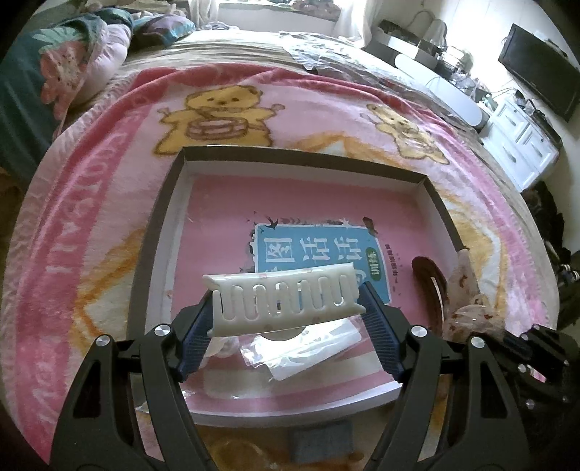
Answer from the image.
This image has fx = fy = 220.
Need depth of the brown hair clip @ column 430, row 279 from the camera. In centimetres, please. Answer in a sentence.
The brown hair clip @ column 430, row 279 is at a depth of 18.5 centimetres.

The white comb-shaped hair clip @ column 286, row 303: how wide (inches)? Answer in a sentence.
The real-world width of the white comb-shaped hair clip @ column 286, row 303 is close to 1.0 inches.

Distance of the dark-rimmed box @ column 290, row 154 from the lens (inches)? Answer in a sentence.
The dark-rimmed box @ column 290, row 154 sits 8.7 inches from the camera.

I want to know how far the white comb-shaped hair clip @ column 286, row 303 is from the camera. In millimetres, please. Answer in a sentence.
The estimated depth of the white comb-shaped hair clip @ column 286, row 303 from the camera is 92 millimetres.

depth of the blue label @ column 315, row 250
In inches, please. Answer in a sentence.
Relative to the camera, the blue label @ column 315, row 250 sits at a depth of 7.8 inches.

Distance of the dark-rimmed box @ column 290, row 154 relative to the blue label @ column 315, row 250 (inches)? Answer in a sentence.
From the blue label @ column 315, row 250 to the dark-rimmed box @ column 290, row 154 it is 4.0 inches.

